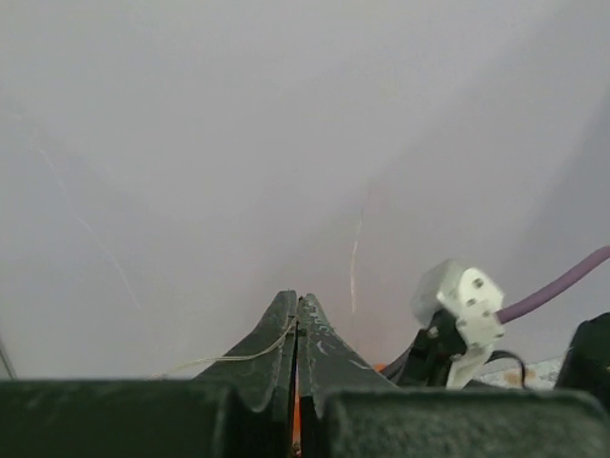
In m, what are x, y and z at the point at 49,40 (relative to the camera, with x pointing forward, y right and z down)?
(0.563, -0.304, -0.223)

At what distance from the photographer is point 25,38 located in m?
0.556

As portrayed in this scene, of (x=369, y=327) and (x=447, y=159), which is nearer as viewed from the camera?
(x=447, y=159)

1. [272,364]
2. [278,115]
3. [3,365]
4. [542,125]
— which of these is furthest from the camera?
[542,125]

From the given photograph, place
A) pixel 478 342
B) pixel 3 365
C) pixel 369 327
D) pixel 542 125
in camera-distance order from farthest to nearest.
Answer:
pixel 369 327 → pixel 542 125 → pixel 3 365 → pixel 478 342

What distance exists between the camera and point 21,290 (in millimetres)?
688

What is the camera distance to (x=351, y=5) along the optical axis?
0.626 m

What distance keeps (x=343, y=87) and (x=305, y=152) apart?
0.105 meters

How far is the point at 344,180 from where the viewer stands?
73.3 centimetres

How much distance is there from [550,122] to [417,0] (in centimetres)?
31.2

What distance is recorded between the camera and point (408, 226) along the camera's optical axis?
0.797 meters

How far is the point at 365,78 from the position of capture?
26.49 inches

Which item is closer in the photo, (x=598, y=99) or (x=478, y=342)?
(x=478, y=342)

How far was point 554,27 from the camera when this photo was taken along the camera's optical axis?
70.5 centimetres

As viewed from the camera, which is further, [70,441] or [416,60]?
[416,60]

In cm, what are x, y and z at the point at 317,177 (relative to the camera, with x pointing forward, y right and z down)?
(72.0, 1.9, -7.7)

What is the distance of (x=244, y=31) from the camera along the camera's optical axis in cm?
60.9

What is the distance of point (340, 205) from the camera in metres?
0.750

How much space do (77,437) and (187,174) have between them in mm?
665

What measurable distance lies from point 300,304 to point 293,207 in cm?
60.5

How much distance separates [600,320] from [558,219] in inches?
26.45

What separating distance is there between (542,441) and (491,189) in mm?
833

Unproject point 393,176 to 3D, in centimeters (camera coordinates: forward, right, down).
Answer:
(74.9, 13.9, -8.2)
